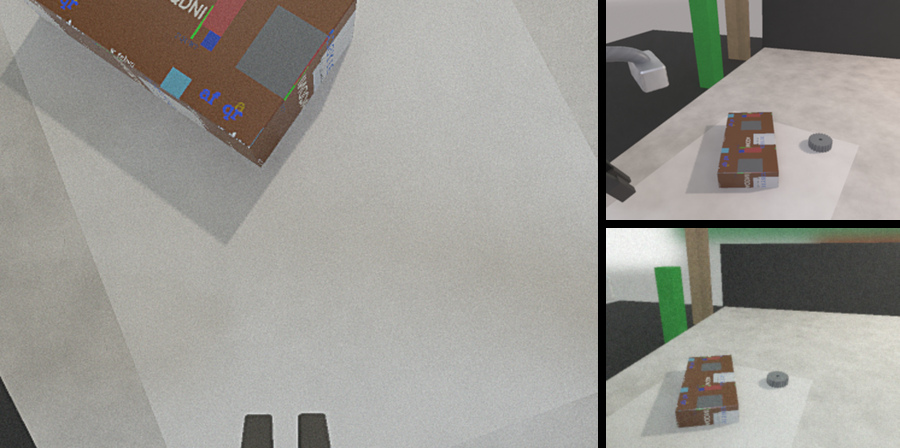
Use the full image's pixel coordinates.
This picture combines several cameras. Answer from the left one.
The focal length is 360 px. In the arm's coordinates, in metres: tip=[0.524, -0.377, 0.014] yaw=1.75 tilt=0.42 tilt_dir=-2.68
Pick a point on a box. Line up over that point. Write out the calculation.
Box: at (195, 23)
Going straight down, the gripper lands at: (303, 368)
Gap right in the picture ≈ -0.061 m
Gap up in the picture ≈ 0.222 m
Picture right, in the arm's axes = (cos(yaw), sin(yaw)) = (cos(1.75), sin(1.75)) = (-0.178, 0.984)
Picture up, in the arm's axes = (-sin(yaw), cos(yaw)) = (-0.984, -0.178)
Move = gap right × picture right + gap up × picture up = -0.061 × (-0.178, 0.984) + 0.222 × (-0.984, -0.178) = (-0.208, -0.100) m
New position = tip + move = (0.524, -0.377) + (-0.208, -0.100) = (0.316, -0.477) m
Length of the move = √((-0.208)² + (-0.100)²) = 0.231 m
Lined up to begin with (within 0.02 m)? 0.231 ≥ 0.02, so no
